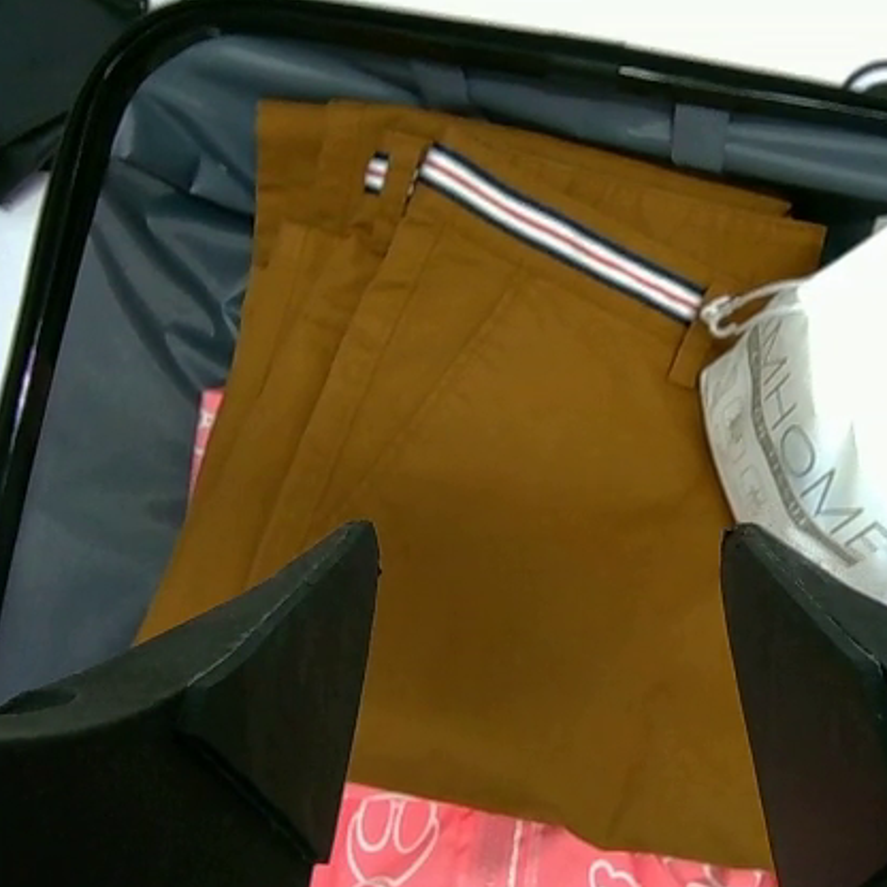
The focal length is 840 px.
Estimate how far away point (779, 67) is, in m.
0.449
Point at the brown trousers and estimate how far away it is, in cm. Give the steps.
Location: (474, 352)
Opposite edges: (444, 798), (592, 150)
Span in the image = sqrt((592 - 444)**2 + (798 - 150)**2) = 665 px
Actual span ~ 27.9 cm
Depth = focal length * actual span / span in the image = 840 * 27.9 / 665 = 35.2 cm
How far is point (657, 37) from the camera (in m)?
0.451
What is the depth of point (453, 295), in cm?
36.4
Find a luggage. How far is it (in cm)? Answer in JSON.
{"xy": [128, 323], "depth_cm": 37.1}
